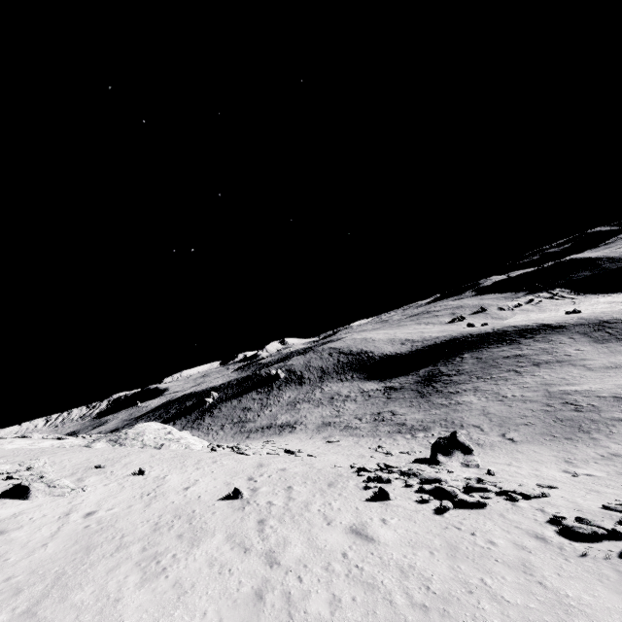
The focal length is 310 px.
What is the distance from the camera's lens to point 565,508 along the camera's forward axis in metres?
12.0

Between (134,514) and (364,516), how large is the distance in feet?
31.5

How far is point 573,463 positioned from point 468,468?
6.50 m

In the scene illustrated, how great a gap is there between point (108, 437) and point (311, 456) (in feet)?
61.8

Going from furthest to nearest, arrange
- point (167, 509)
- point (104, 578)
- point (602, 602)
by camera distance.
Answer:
point (167, 509), point (104, 578), point (602, 602)

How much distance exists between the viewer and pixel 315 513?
1258 cm

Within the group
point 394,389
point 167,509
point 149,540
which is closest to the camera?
point 149,540

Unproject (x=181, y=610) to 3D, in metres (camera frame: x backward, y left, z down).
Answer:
(-7.71, 3.22, 7.43)

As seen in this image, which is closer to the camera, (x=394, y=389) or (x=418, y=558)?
(x=418, y=558)

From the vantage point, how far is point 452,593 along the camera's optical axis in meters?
7.74

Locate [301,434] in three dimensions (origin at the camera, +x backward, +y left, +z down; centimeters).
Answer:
(-5103, 151, 2033)

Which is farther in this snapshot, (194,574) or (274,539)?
(274,539)

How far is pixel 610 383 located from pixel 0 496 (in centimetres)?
5044

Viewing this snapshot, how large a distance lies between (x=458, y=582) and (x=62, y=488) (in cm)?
1798

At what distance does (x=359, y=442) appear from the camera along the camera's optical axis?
35594 millimetres

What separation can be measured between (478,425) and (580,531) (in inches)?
937

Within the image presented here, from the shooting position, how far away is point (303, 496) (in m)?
14.6

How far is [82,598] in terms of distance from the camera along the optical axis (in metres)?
8.22

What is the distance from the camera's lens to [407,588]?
26.3ft

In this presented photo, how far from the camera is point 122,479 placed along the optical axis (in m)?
17.8

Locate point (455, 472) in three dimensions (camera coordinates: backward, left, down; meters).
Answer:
(-19.73, -9.16, 10.27)

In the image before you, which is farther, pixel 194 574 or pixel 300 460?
pixel 300 460

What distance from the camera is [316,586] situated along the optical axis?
27.2 feet
